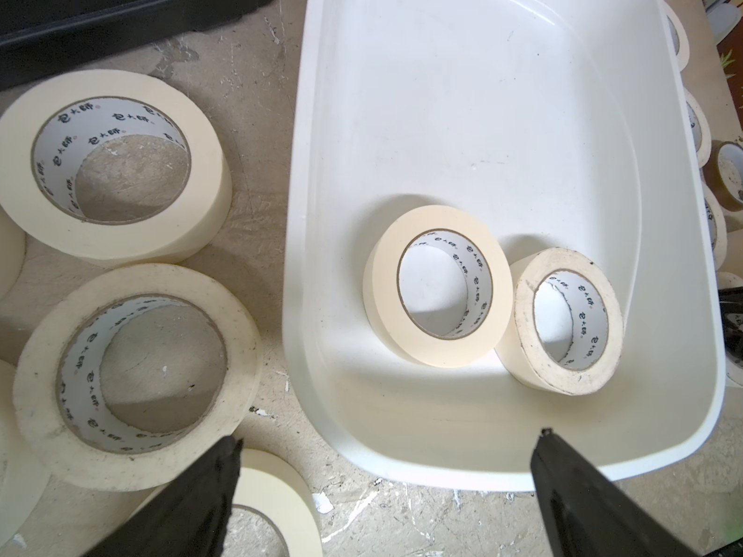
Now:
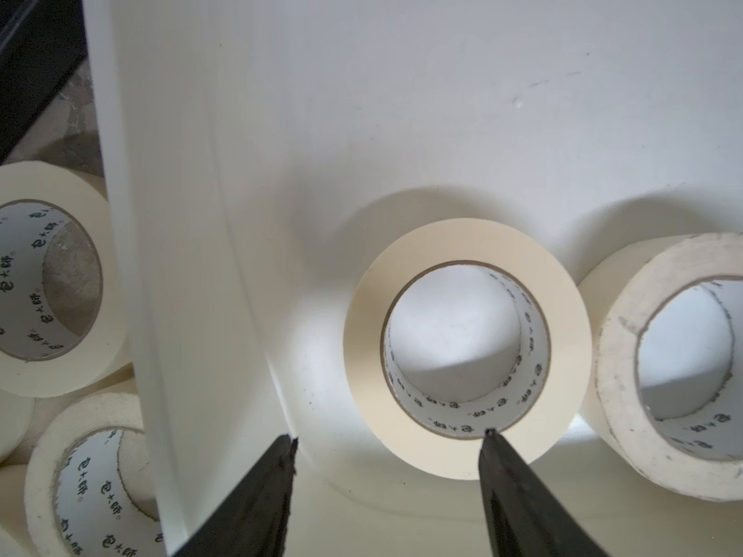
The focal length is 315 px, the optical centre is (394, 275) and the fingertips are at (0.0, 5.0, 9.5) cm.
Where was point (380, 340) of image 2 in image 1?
[397, 265]
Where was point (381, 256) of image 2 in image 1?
[397, 220]
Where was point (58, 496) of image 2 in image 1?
[68, 354]
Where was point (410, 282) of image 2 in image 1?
[420, 235]
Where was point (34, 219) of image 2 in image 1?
[112, 119]
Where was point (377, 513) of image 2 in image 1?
[368, 407]
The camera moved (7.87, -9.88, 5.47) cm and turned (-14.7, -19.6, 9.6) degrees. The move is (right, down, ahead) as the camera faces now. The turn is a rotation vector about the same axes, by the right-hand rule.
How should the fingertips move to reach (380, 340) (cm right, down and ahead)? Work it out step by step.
Same point in image 1: (397, 265)
Lens distortion: small
Without the rotation = (397, 265) rotated by (14.7, 19.6, -9.6) degrees = (503, 167)
Parallax in y = 167 - 340 = -173 px
Pixels from centre = 167 - 275 = -108 px
Depth = (focal length * move down - pixels from centre * move ahead) / parallax = (315 * (-9.88) - (-108) * 5.47) / (-173) = (-3112.2 - (-590.76)) / (-173) = -2521.44 / (-173) = 14.6 cm
Right of the camera ~ -0.6 cm
Down from the camera ~ 2.8 cm
From the fingertips = (right, down, depth) - fingertips = (-0.6, 2.8, 14.6) - (0.0, 5.0, 9.5) = (-0.6, -2.2, 5.1) cm
Is that point where the fingertips would close? no
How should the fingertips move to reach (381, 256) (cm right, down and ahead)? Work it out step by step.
Same point in image 1: (397, 220)
Lens distortion: small
Without the rotation = (397, 220) rotated by (14.7, 19.6, -9.6) degrees = (496, 114)
Parallax in y = 114 - 256 = -142 px
Pixels from centre = 114 - 275 = -161 px
Depth = (focal length * move down - pixels from centre * move ahead) / parallax = (315 * (-9.88) - (-161) * 5.47) / (-142) = (-3112.2 - (-880.67)) / (-142) = -2231.53 / (-142) = 15.7 cm
Right of the camera = (x - centre x) * depth / focal length = (381 - 394) * 15.7 / 315 = -0.6 cm
Down from the camera = (y - centre y) * depth / focal length = (256 - 275) * 15.7 / 315 = -0.9 cm
From the fingertips = (right, down, depth) - fingertips = (-0.6, -0.9, 15.7) - (0.0, 5.0, 9.5) = (-0.6, -5.9, 6.2) cm
Is that point where the fingertips would close? no
